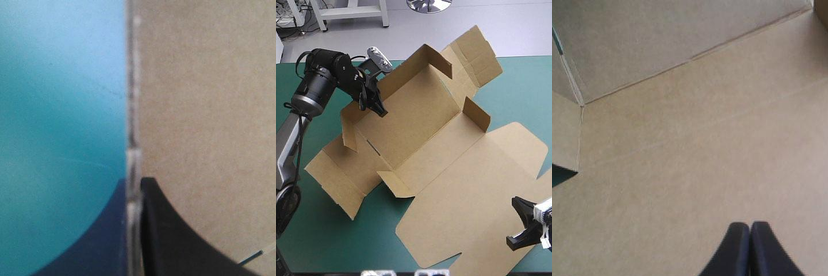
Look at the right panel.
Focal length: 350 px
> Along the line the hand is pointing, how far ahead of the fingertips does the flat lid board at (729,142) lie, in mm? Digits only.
222
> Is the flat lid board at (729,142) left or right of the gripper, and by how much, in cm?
1.5 to the left
